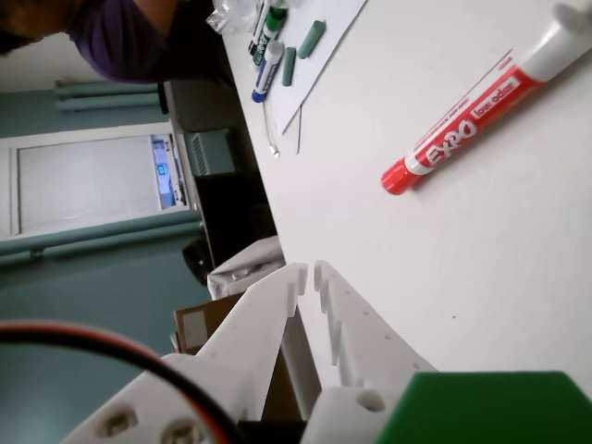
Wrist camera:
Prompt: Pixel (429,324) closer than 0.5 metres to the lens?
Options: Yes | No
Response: Yes

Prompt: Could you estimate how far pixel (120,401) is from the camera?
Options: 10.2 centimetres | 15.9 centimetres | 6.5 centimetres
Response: 6.5 centimetres

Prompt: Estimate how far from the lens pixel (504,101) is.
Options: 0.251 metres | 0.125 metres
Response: 0.125 metres

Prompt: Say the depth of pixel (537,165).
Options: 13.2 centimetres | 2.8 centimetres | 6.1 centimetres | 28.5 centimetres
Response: 13.2 centimetres

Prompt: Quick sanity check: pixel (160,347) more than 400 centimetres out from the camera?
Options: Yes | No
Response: No

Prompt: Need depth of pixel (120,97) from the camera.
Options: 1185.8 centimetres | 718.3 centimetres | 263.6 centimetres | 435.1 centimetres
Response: 263.6 centimetres

